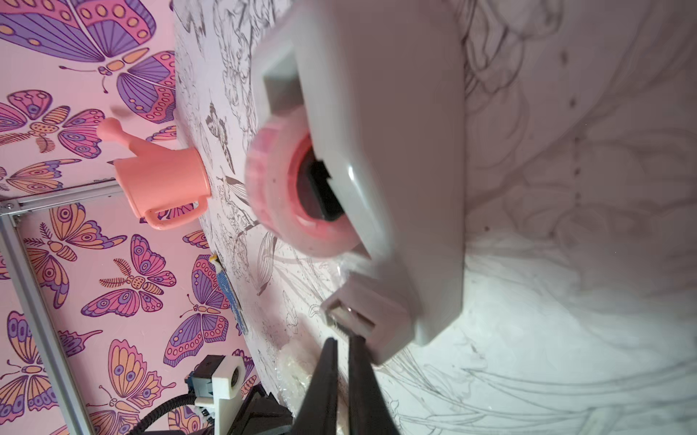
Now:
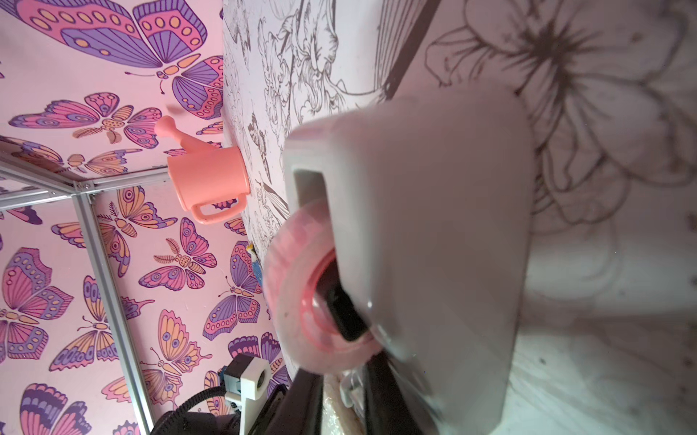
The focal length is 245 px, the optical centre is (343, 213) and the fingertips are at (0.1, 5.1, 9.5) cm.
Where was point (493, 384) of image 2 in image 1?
[454, 271]
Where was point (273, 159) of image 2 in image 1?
[235, 145]
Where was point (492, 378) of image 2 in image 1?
[453, 266]
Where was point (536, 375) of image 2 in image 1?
[483, 245]
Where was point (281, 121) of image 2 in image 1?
[242, 100]
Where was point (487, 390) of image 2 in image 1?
[450, 280]
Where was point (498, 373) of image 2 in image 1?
[457, 259]
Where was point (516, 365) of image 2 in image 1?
[468, 244]
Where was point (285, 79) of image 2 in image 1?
[245, 53]
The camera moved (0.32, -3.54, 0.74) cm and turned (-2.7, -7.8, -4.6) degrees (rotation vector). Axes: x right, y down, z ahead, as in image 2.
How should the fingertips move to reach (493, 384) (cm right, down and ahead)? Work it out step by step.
In image 1: (454, 271)
Lens distortion: small
Without the rotation = (454, 271) rotated by (2.7, 7.8, 4.6) degrees = (490, 273)
Shift in y = 273 - 384 = -111 px
Pixels from centre = 273 - 213 = 60 px
Depth = (focal length · move down - pixels from centre · move ahead) / shift = (245 · (-3.54) - 60 · 0.74) / (-111) = (-867.3 - 44.4) / (-111) = -911.7 / (-111) = 8.2 cm
Right of the camera ≈ 5.1 cm
Down from the camera ≈ 5.4 cm
From the fingertips = (right, down, depth) - fingertips = (5.1, 5.4, 8.2) - (0.1, 5.1, 9.5) = (5.0, 0.3, -1.3) cm
Would closing now pinch that exact spot? maybe
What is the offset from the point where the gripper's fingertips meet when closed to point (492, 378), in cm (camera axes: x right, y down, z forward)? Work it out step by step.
In image 1: (453, 266)
Lens distortion: small
Without the rotation = (453, 266) rotated by (2.7, 7.8, 4.6) degrees = (490, 268)
Shift in y = 268 - 378 = -110 px
Pixels from centre = 268 - 213 = 55 px
Depth = (focal length · move down - pixels from centre · move ahead) / shift = (245 · (-3.54) - 55 · 0.74) / (-110) = (-867.3 - 40.7) / (-110) = -908 / (-110) = 8.3 cm
Right of the camera ≈ 5.1 cm
Down from the camera ≈ 5.2 cm
From the fingertips = (right, down, depth) - fingertips = (5.1, 5.2, 8.3) - (0.1, 5.1, 9.5) = (5.0, 0.1, -1.2) cm
Would closing now pinch that exact spot? no
